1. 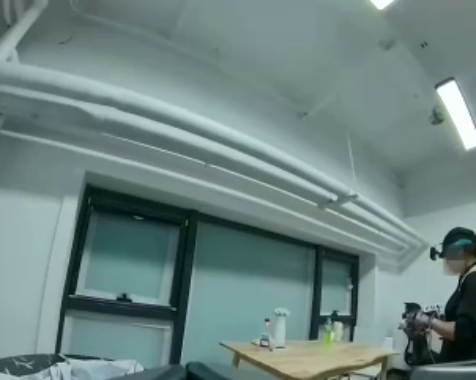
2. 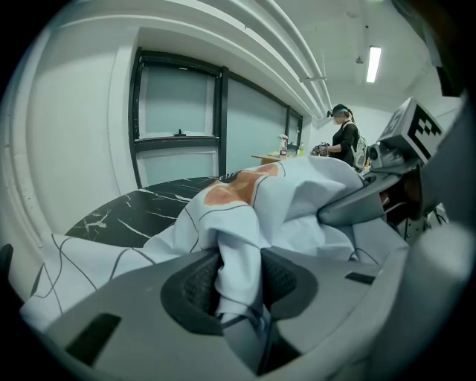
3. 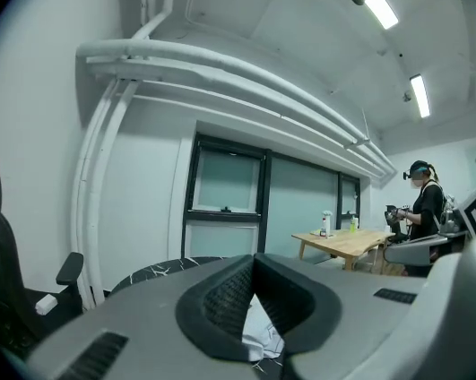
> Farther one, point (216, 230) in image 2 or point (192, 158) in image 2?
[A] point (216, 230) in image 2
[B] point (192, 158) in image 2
B
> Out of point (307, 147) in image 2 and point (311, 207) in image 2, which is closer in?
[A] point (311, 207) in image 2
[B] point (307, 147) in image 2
A
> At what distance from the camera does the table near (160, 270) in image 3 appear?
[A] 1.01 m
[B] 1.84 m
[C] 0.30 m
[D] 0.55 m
D
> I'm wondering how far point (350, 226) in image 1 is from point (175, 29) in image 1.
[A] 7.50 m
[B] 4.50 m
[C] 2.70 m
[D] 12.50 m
C
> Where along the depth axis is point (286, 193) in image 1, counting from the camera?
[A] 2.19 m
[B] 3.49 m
A
